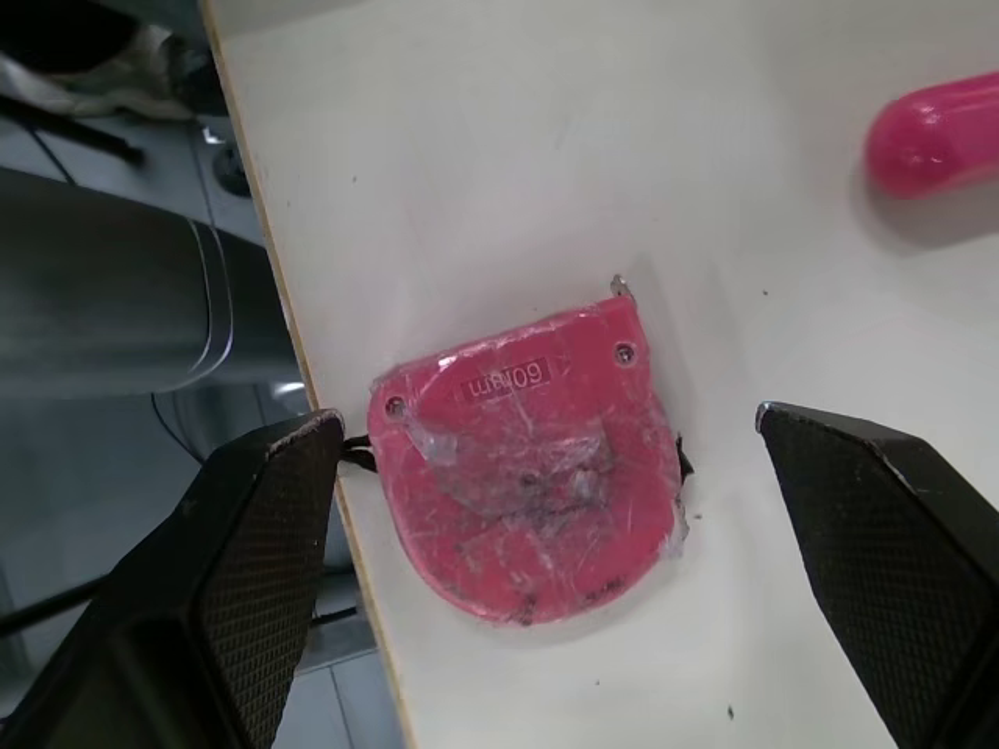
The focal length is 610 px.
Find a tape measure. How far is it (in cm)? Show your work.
Location: (531, 461)
Edge pixels: (395, 523), (668, 424)
Size in pixels = √((668 − 395)² + (523 − 424)²) = 290 px
True size ≈ 5.6 cm
Depth = focal length × true size ÷ size in pixels = 610 × 5.6 ÷ 290 = 11.8 cm
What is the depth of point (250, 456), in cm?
7.4
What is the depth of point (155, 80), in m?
0.752
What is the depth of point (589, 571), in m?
0.115
